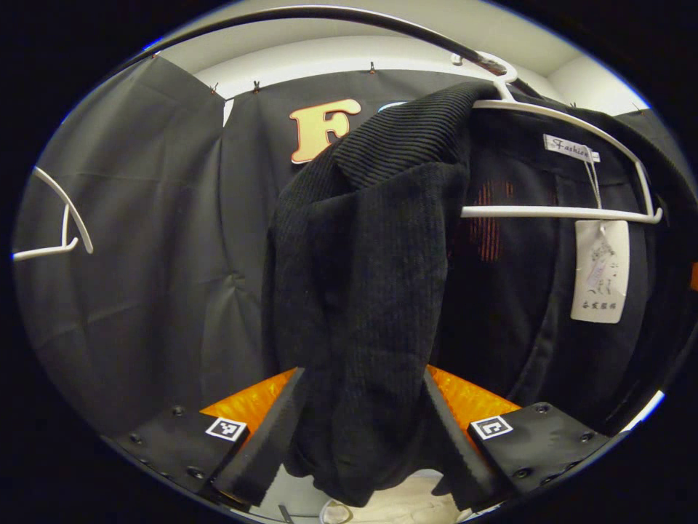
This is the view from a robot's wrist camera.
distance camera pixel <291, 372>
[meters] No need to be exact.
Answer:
0.12
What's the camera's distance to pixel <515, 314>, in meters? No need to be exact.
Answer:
0.11
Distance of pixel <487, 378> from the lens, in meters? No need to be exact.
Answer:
0.12
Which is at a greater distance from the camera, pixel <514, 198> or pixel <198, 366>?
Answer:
pixel <198, 366>
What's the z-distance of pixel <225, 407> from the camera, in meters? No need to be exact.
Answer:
0.08
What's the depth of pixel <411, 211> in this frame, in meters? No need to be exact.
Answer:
0.10
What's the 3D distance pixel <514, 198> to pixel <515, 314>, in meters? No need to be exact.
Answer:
0.08
